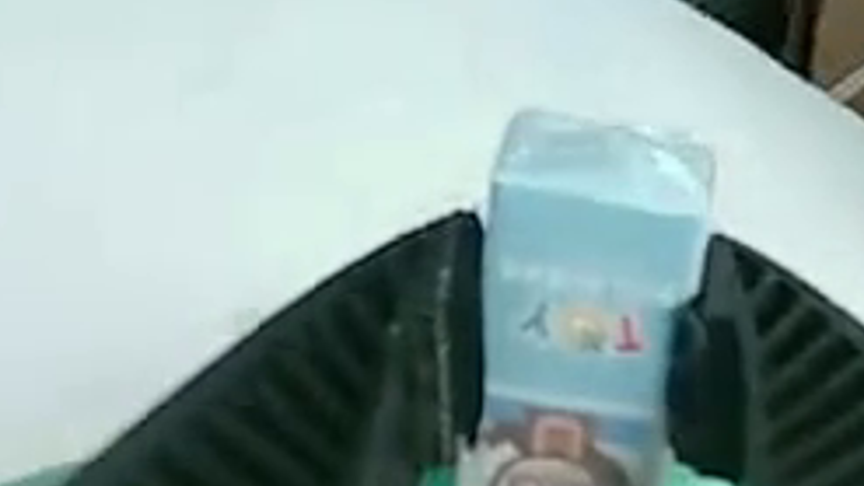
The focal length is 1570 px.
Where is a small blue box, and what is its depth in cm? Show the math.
Pixel: (596, 190)
Edges: (480, 418), (667, 445)
Span in pixels = sqrt((667 - 480)^2 + (445 - 418)^2) = 189 px
Real span: about 1.6 cm
Depth = focal length * real span / span in pixels = 1570 * 1.6 / 189 = 13.3 cm
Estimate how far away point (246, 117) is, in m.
0.474
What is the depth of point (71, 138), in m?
0.454
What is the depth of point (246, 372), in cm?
11.2
